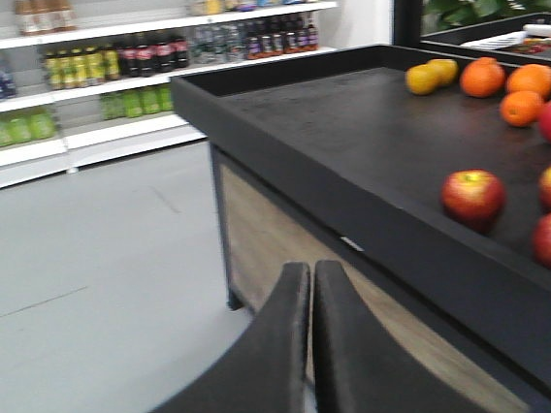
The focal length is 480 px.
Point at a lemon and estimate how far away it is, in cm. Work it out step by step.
Position in the image: (421, 78)
Endpoints: (405, 79), (439, 79)
Size in pixels = 439 − 405 = 34 px
Real size ≈ 8.7 cm
Distance = focal length × real size / size in pixels = 480 × 8.7 / 34 = 122.8 cm
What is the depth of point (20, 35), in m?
2.658
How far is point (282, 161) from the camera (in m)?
0.803
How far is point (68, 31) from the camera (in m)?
2.657
